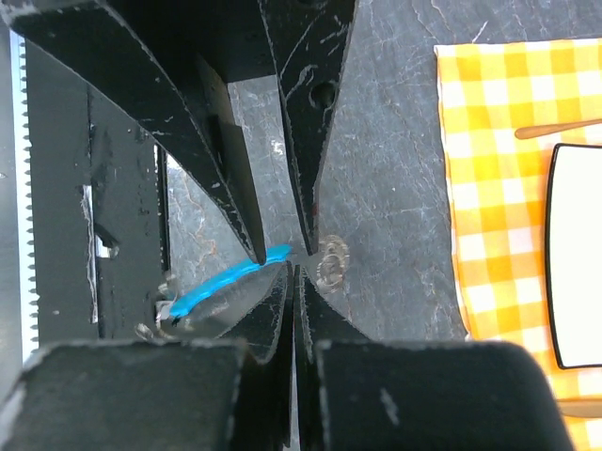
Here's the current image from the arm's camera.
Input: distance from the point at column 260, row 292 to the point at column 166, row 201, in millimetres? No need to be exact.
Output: 123
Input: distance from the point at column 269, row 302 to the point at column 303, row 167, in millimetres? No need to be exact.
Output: 46
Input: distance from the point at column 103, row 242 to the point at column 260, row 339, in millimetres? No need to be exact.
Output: 307
